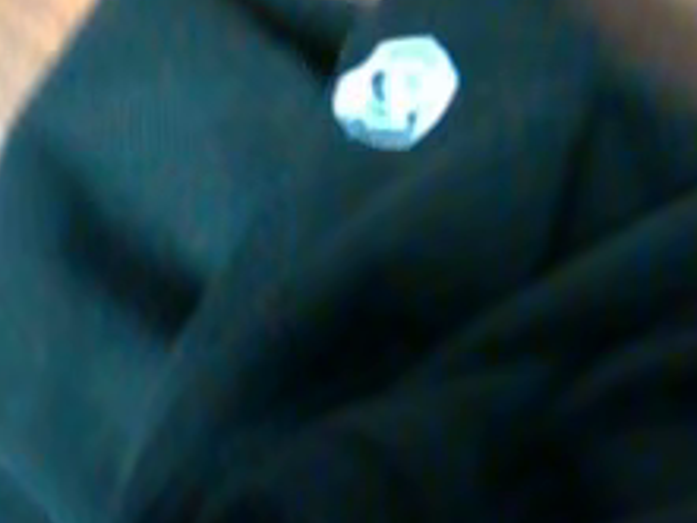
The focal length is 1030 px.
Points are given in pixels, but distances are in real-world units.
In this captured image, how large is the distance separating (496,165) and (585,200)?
0.052 ft

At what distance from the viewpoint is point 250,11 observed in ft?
0.752

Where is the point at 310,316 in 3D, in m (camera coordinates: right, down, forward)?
(-0.007, 0.009, 0.167)

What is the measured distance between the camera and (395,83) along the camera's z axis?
179 mm

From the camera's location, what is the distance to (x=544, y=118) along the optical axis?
0.563 ft

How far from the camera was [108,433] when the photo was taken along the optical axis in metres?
0.169

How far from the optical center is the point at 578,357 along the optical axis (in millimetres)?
173

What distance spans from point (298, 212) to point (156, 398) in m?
0.039

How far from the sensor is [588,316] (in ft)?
0.568

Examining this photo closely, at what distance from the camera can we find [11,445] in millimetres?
168

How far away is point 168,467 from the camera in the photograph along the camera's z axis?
15.9cm

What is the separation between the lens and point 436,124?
0.175 metres

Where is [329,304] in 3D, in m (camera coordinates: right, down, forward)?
(-0.004, 0.007, 0.168)

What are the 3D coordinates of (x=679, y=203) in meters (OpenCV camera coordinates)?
(0.050, -0.009, 0.178)

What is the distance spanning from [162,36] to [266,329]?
6.5 cm
